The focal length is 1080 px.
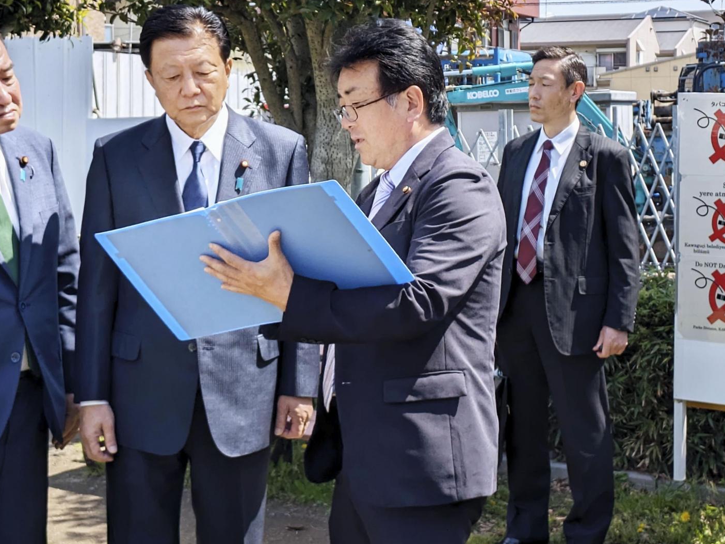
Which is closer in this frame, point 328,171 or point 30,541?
point 30,541

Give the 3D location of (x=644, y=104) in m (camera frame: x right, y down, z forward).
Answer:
(3.18, -1.88, 11.99)

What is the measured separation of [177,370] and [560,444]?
2.74 meters

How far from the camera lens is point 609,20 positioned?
52996mm

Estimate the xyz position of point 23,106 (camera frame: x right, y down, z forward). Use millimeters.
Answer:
(-2290, -1124, 7388)

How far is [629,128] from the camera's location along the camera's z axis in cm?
1115

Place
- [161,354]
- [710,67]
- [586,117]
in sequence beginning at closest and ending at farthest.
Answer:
[161,354] < [710,67] < [586,117]

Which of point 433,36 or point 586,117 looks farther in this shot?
point 586,117

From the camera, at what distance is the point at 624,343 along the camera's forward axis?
383cm

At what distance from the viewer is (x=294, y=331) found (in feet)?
7.06

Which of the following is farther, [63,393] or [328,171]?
[328,171]

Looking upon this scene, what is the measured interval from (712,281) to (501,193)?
2.85 ft

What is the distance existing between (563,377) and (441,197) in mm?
1821

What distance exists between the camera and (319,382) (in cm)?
300

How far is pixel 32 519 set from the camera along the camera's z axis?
2888 millimetres

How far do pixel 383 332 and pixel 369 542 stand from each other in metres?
0.61

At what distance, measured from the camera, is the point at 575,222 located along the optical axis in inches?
152

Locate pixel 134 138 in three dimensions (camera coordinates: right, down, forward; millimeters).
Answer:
(-593, -349, 2842)

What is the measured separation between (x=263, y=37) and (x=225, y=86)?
3.54 meters

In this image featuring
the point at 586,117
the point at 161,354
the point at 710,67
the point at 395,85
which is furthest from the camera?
the point at 586,117

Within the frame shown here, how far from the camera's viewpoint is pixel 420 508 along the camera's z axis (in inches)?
89.9

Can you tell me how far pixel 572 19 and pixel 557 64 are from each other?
175ft

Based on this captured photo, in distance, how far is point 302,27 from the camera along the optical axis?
19.5 ft
